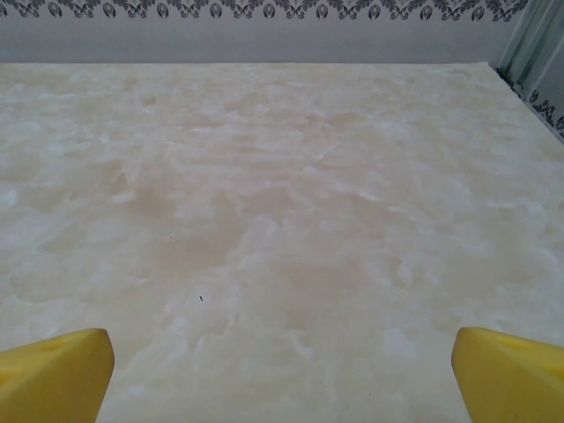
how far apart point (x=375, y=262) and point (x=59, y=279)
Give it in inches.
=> Point (x=59, y=279) lies at a distance from point (x=375, y=262) of about 7.4 inches.
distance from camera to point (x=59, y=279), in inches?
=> Point (x=59, y=279) is at a depth of 7.9 inches.
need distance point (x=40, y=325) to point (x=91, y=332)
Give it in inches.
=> A straight line from point (x=40, y=325) to point (x=91, y=332) would be 5.1 inches long.
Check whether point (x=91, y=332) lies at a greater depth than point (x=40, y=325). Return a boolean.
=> false
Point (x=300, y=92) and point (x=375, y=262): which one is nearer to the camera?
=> Looking at point (x=300, y=92) and point (x=375, y=262), what sits nearer the lens is point (x=375, y=262).
